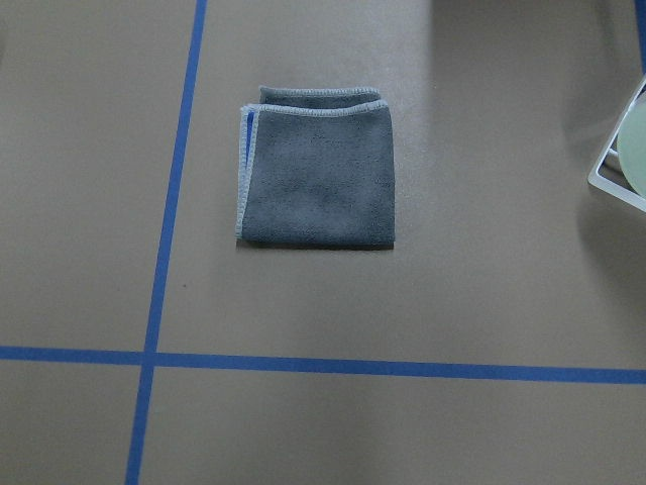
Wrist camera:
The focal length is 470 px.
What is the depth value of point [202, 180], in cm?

39.2 centimetres

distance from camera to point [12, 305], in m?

0.373 metres

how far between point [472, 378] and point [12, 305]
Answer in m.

0.362 metres

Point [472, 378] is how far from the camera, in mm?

339 millimetres

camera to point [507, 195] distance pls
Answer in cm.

37.4 centimetres

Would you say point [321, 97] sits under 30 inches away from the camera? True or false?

true

